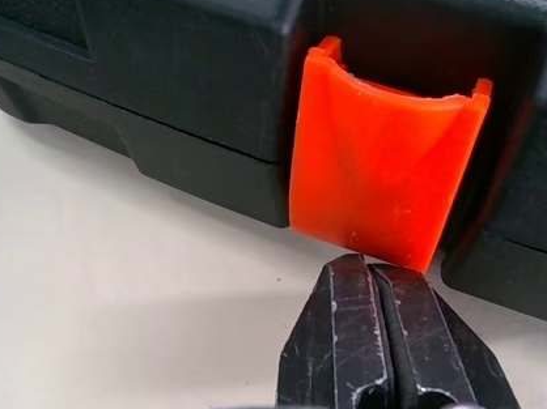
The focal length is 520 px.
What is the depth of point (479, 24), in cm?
6.5
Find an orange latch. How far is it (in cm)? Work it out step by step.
Pixel: (382, 152)
Edges: (296, 131), (461, 177)
Apparent span = √((461 - 296)² + (177 - 131)²) = 171 px
True span ≈ 2.5 cm
Distance = focal length · true span / apparent span = 520 · 2.5 / 171 = 7.6 cm
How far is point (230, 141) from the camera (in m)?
0.087
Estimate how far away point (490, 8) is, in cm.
6.3
